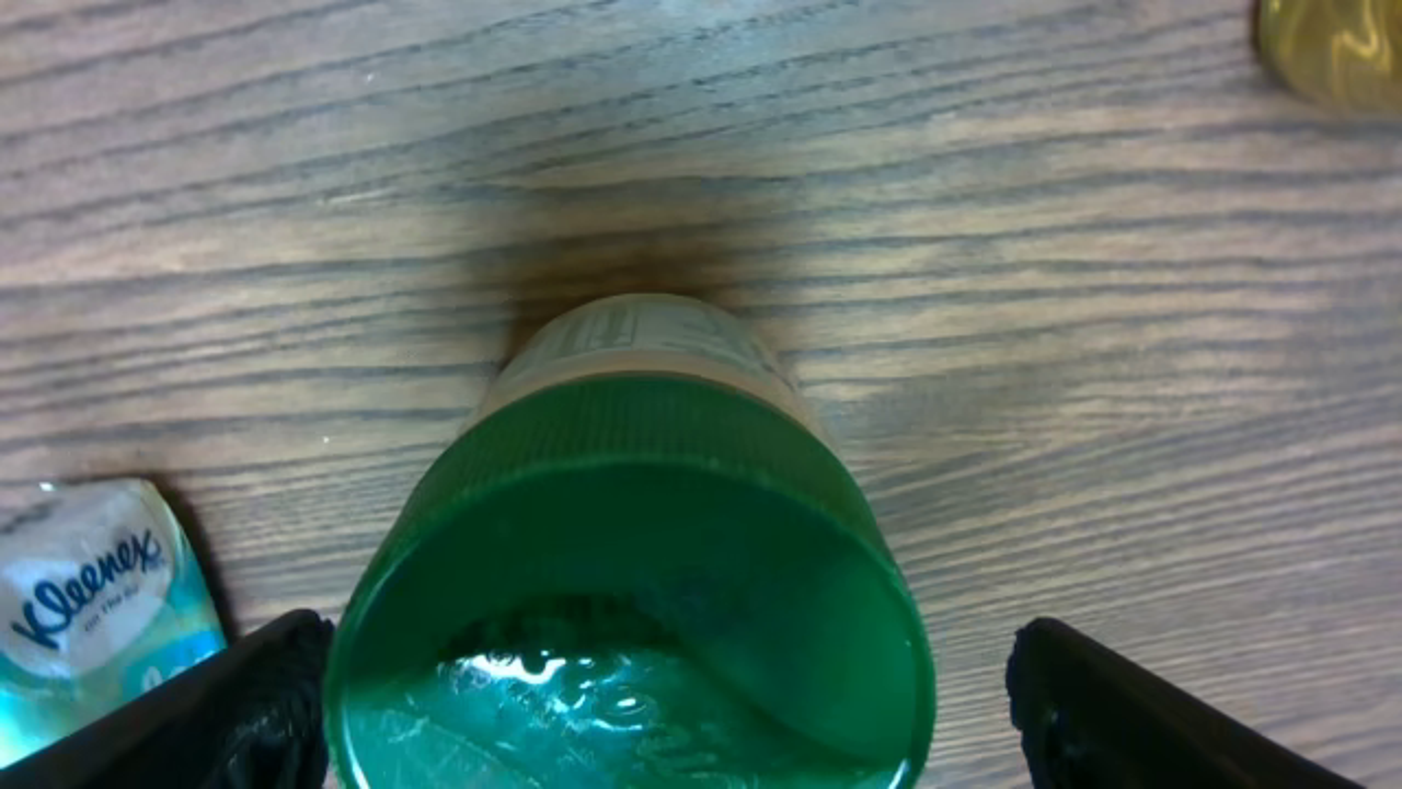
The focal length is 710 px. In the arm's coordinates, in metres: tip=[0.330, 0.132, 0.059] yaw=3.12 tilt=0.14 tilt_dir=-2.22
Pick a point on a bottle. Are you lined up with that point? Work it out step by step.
Bottle: at (1330, 40)
Going straight down, the gripper lands at: (693, 652)
Gap right in the picture: about 0.120 m
Gap up in the picture: about 0.084 m
Picture right, in the arm's axes = (cos(yaw), sin(yaw)) = (cos(3.12), sin(3.12)) = (-1.000, 0.022)
Picture up, in the arm's axes = (-sin(yaw), cos(yaw)) = (-0.022, -1.000)
Move = gap right * picture right + gap up * picture up = 0.120 * (-1.000, 0.022) + 0.084 * (-0.022, -1.000) = (-0.122, -0.081) m
Goal = tip + move = (0.330, 0.132) + (-0.122, -0.081) = (0.208, 0.051) m
Distance to move = sqrt((-0.122)^2 + (-0.081)^2) = 0.146 m
Lined up (within 0.02 m)? 0.146 >= 0.02, so no
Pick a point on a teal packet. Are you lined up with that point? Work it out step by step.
Teal packet: at (110, 614)
Going straight down, the gripper lands at: (693, 652)
Gap right in the picture: about -0.106 m
Gap up in the picture: about -0.017 m, ignoring height (the point only appears above the landing spot because of the viewpoint)
Picture right, in the arm's axes = (cos(yaw), sin(yaw)) = (cos(3.12), sin(3.12)) = (-1.000, 0.022)
Picture up, in the arm's axes = (-sin(yaw), cos(yaw)) = (-0.022, -1.000)
Move = gap right * picture right + gap up * picture up = -0.106 * (-1.000, 0.022) + (-0.017) * (-0.022, -1.000) = (0.106, 0.015) m
Goal = tip + move = (0.330, 0.132) + (0.106, 0.015) = (0.436, 0.147) m
Distance to move = sqrt(0.106^2 + 0.015^2) = 0.107 m
Lined up (within 0.02 m)? 0.107 >= 0.02, so no
